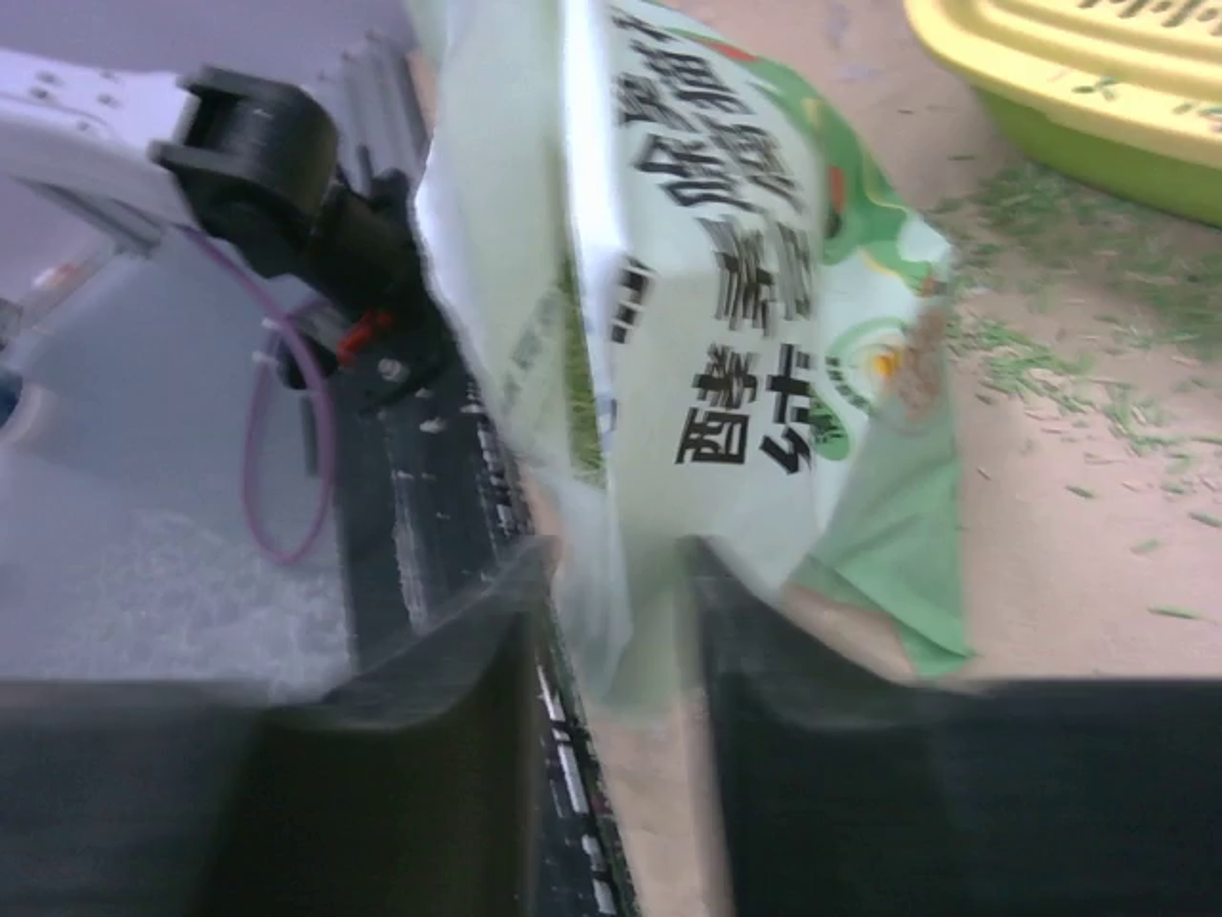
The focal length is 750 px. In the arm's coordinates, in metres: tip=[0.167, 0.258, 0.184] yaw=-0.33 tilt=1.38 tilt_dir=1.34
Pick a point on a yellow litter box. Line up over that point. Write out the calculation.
Yellow litter box: pixel (1104, 86)
Going straight down, the gripper lands at: (833, 684)
Error right in the picture: about 0.127 m
Error up in the picture: about 0.156 m
Picture right, in the arm's axes = (cos(yaw), sin(yaw)) = (cos(-0.33), sin(-0.33)) = (0.946, -0.324)
Picture up, in the arm's axes = (-sin(yaw), cos(yaw)) = (0.324, 0.946)
Move = error right * picture right + error up * picture up = 0.127 * (0.946, -0.324) + 0.156 * (0.324, 0.946) = (0.171, 0.106) m
New position = tip + move = (0.167, 0.258) + (0.171, 0.106) = (0.338, 0.364) m
Length of the move = sqrt(0.171^2 + 0.106^2) = 0.201 m
Lined up to begin with (within 0.02 m)? 0.201 >= 0.02, so no
